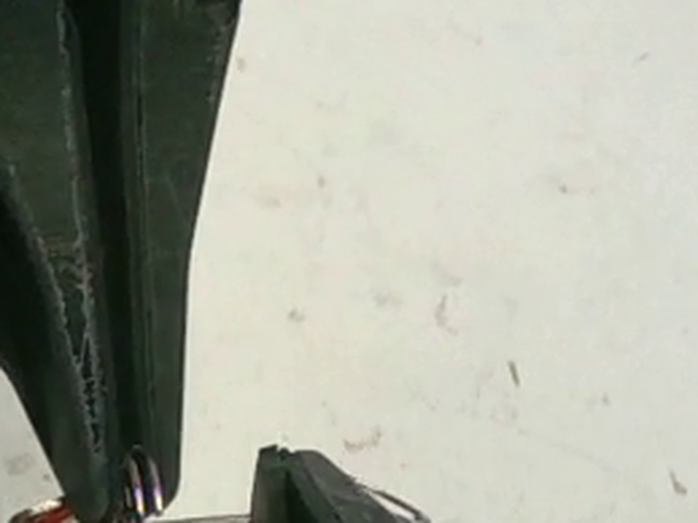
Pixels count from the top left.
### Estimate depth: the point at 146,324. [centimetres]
17.0

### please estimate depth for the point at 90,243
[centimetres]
16.4

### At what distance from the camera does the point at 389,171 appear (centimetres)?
58.1

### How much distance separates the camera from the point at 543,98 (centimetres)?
66.4

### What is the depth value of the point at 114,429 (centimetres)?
17.2

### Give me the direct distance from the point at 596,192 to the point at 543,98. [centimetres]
6.0

